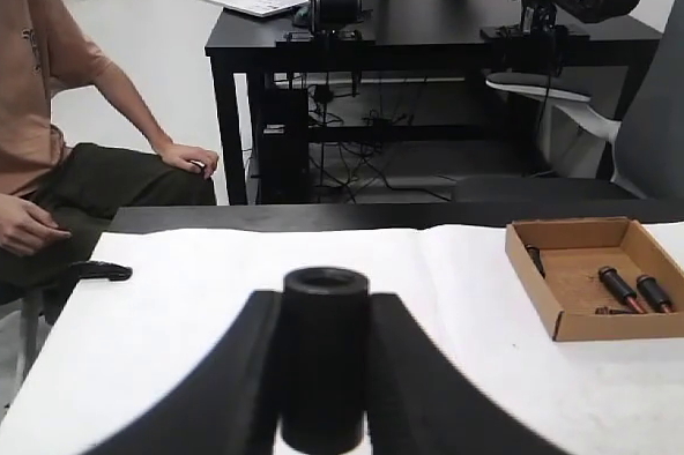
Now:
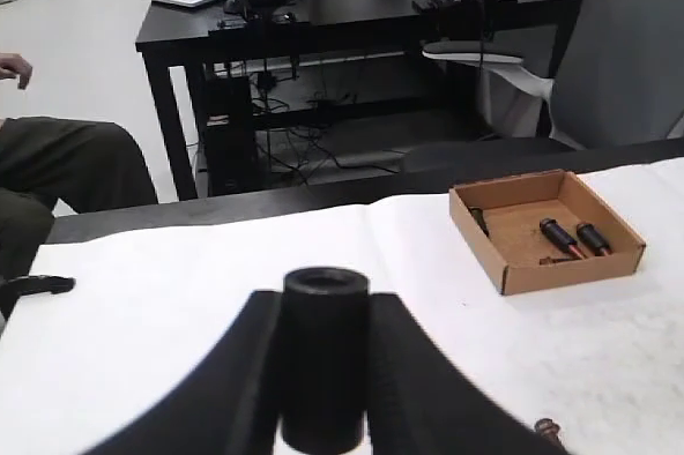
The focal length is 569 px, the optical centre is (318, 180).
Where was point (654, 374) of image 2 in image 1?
out of view
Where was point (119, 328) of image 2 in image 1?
[168, 324]
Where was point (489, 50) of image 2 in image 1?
[556, 85]
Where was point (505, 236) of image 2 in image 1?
[561, 279]
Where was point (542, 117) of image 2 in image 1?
[604, 159]
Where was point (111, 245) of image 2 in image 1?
[167, 242]
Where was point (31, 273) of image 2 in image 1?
[92, 258]
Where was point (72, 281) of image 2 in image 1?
[129, 270]
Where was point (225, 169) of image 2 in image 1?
[276, 177]
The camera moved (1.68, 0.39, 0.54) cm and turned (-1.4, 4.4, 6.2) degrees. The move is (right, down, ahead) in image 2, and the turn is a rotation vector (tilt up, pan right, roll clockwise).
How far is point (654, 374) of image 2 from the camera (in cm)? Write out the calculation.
Match in image 1: out of view, so can't triangulate
Estimated depth ≈ 50.3 cm
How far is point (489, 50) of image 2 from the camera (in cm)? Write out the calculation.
Match in image 1: (556, 85)
Lens distortion: small
Without the rotation = (556, 85) rotated by (1.4, -4.4, -6.2) degrees = (495, 51)
Disparity in x = 495 - 489 = 6 px, too small to triangulate
Estimated depth ≈ 142.5 cm
